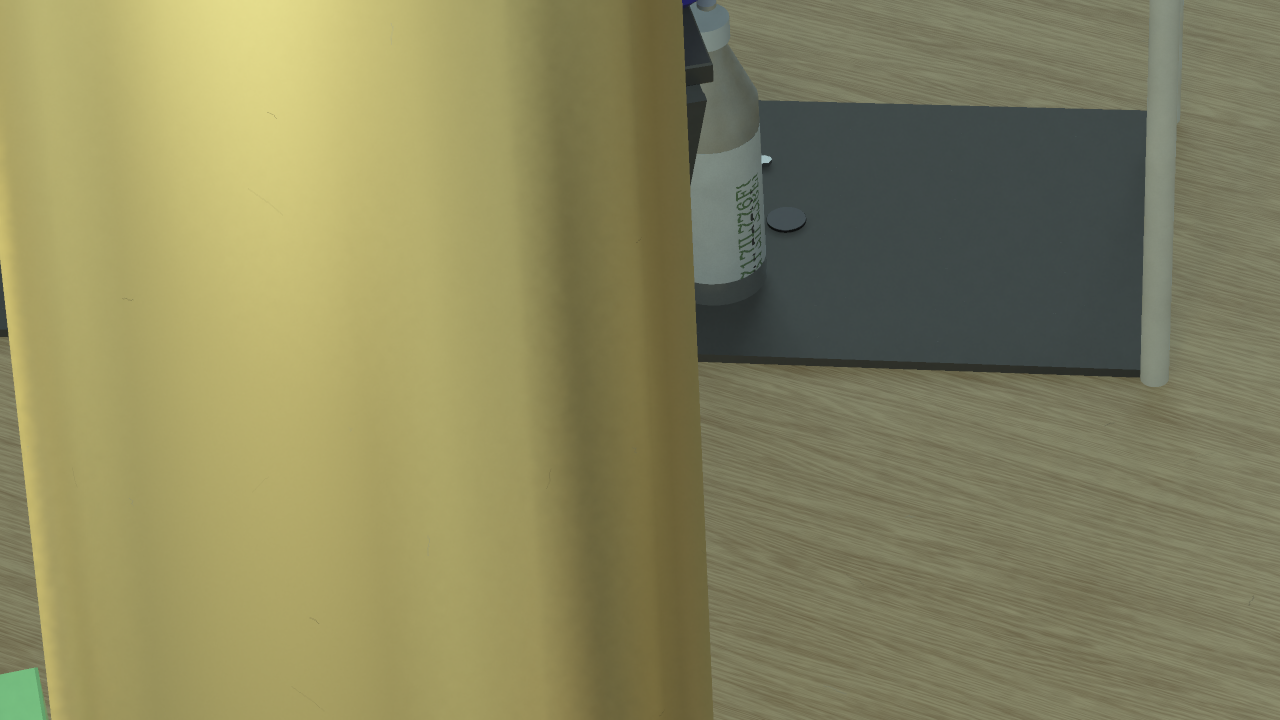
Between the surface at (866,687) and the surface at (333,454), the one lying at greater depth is the surface at (866,687).
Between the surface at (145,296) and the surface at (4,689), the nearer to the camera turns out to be the surface at (145,296).
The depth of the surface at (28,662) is 1.99 m.
